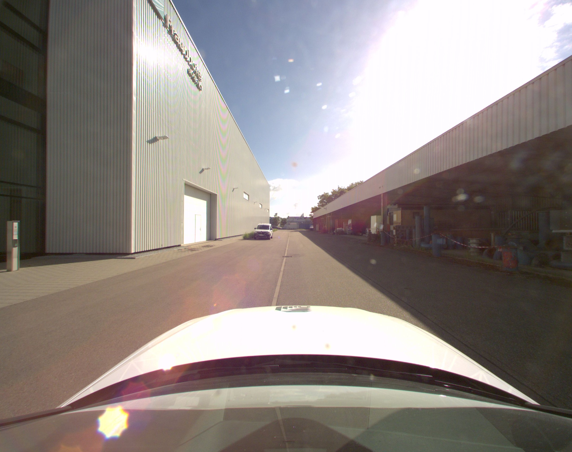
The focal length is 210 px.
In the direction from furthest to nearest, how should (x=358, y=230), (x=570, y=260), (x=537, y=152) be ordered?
(x=358, y=230), (x=537, y=152), (x=570, y=260)

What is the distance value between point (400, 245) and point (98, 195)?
16.5 m

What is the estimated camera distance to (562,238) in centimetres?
652

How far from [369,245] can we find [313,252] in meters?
5.42

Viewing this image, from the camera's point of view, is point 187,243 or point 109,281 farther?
point 187,243

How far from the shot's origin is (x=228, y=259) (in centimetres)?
966

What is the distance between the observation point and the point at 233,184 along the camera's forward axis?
26302 mm

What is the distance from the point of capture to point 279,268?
7.95m

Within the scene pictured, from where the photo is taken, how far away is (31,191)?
9.52 metres

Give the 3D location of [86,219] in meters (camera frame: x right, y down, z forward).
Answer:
(-9.14, -0.23, 9.62)

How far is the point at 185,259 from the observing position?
30.0 ft

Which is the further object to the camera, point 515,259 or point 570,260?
point 515,259

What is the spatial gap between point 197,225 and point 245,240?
16.3ft

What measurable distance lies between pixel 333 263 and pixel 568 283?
6.00 metres

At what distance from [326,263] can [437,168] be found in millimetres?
7326

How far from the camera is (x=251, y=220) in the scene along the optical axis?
3767cm

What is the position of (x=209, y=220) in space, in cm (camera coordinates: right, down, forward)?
(-766, -38, 2045)

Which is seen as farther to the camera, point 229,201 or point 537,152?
point 229,201

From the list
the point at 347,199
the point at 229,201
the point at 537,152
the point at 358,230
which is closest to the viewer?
the point at 537,152

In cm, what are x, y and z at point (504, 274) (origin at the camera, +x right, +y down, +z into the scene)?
(615, 141, 614)

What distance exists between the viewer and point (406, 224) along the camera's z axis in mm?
17741

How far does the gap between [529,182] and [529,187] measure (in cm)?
68

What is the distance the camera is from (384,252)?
11.3 metres
